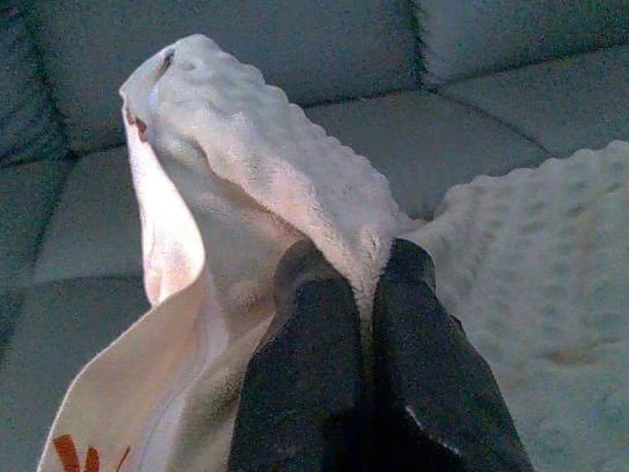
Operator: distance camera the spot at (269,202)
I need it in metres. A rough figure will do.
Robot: ~0.11 metres
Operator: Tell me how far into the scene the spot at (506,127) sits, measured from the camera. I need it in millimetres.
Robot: ~580 millimetres
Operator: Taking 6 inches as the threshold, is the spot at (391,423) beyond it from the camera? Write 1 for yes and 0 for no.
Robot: 0
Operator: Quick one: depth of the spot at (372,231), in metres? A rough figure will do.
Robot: ~0.09 metres
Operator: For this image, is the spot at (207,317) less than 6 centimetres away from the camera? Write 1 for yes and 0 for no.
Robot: 0
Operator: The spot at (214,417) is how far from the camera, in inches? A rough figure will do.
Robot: ~3 inches
